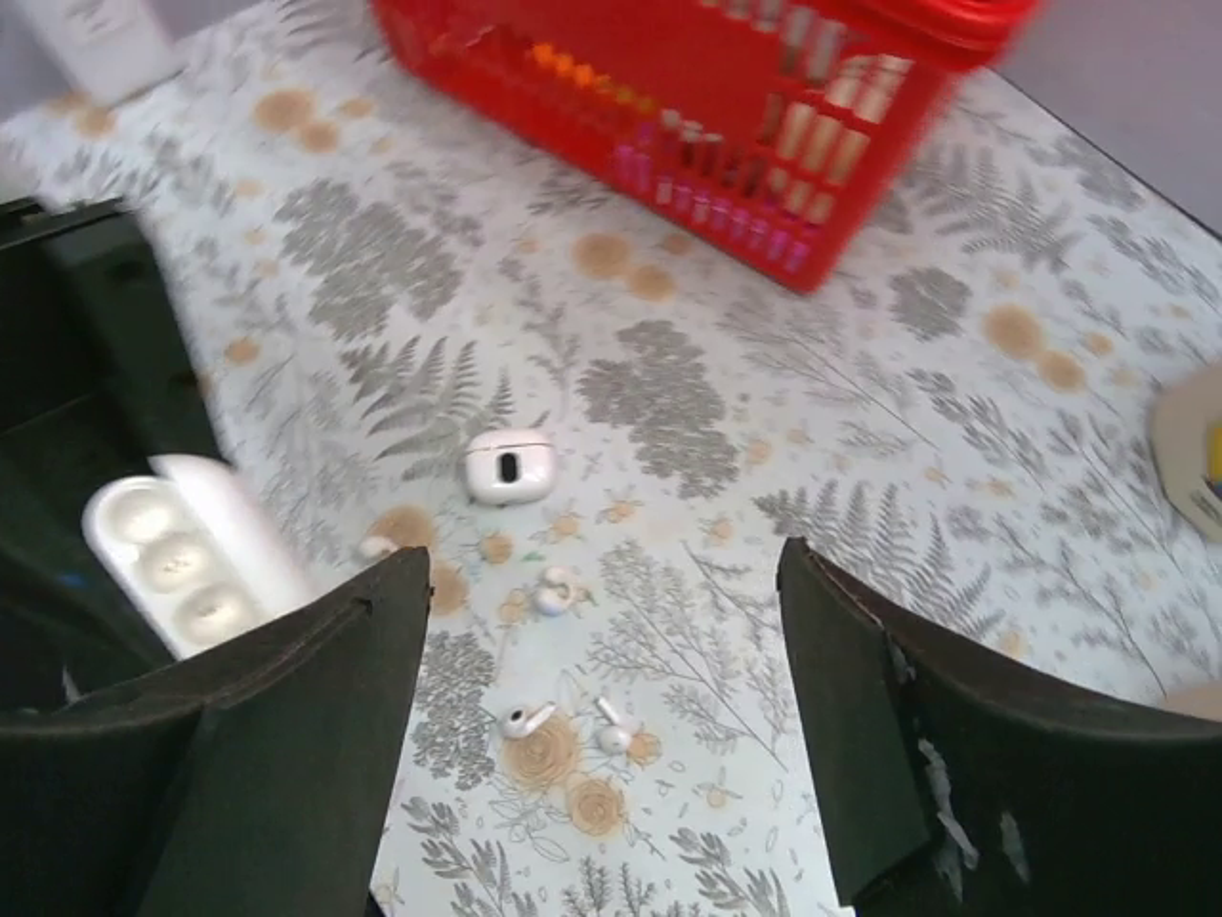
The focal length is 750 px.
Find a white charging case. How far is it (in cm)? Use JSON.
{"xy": [506, 463], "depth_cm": 44.3}
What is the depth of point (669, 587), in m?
0.44
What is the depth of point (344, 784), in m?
0.10
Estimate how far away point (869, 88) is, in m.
0.34
